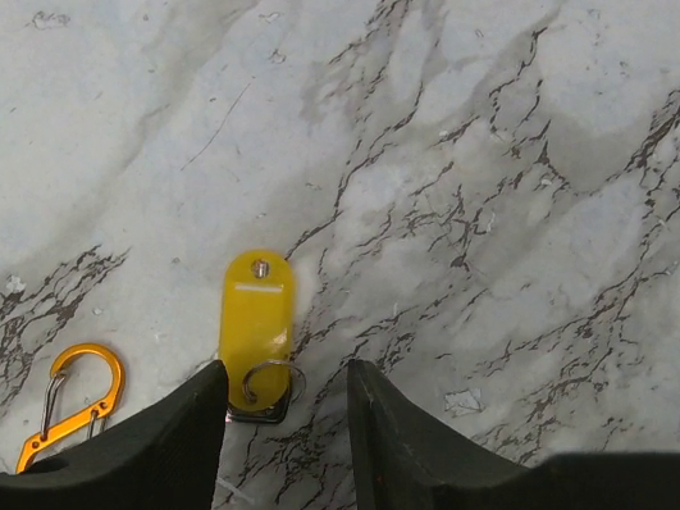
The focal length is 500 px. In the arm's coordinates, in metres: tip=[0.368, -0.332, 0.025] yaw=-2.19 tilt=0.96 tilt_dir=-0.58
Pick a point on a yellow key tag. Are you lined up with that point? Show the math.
Yellow key tag: at (260, 282)
Going straight down, the gripper lands at: (288, 371)
Error right in the image ≈ -0.008 m
Error up in the image ≈ 0.027 m
Image right, in the arm's axes = (cos(yaw), sin(yaw)) = (cos(-2.19), sin(-2.19)) = (-0.580, -0.814)
Image up, in the arm's axes = (-sin(yaw), cos(yaw)) = (0.814, -0.580)
Move = error right · image right + error up · image up = -0.008 · (-0.580, -0.814) + 0.027 · (0.814, -0.580) = (0.027, -0.009) m
Goal = tip + move = (0.368, -0.332) + (0.027, -0.009) = (0.395, -0.341) m
Length of the move = √(0.027² + (-0.009)²) = 0.028 m
Lined up (within 0.02 m)? 0.028 ≥ 0.02, so no
